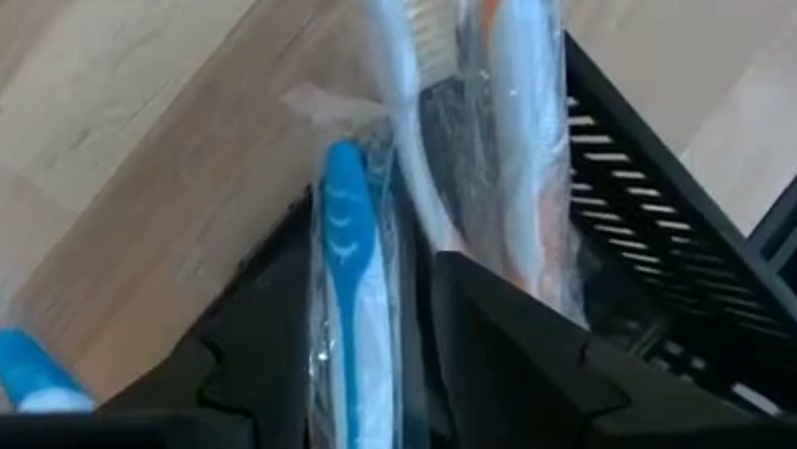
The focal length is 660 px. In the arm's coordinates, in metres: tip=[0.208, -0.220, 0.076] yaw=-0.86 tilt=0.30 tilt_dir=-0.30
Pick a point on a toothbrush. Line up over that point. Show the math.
Toothbrush: pixel (363, 383)
Going straight down, the gripper lands at: (351, 258)
Error right in the picture ≈ 0.001 m
Error up in the picture ≈ -0.022 m
Picture right, in the arm's axes = (cos(yaw), sin(yaw)) = (cos(-0.86), sin(-0.86)) = (0.652, -0.758)
Picture up, in the arm's axes = (-sin(yaw), cos(yaw)) = (0.758, 0.652)
Move = error right × picture right + error up × picture up = 0.001 × (0.652, -0.758) + (-0.022) × (0.758, 0.652) = (-0.016, -0.015) m
Goal = tip + move = (0.208, -0.220) + (-0.016, -0.015) = (0.192, -0.235) m
Distance to move = √((-0.016)² + (-0.015)²) = 0.022 m
Lined up already (within 0.02 m)? 0.022 ≥ 0.02, so no
